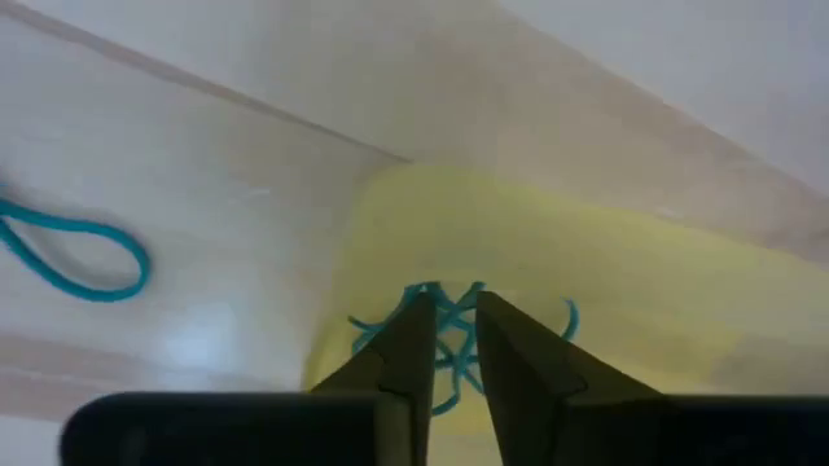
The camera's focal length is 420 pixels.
Projected onto the approach axis, the distance from the fingertips to the bin located at (622, 298) comes to 41mm.
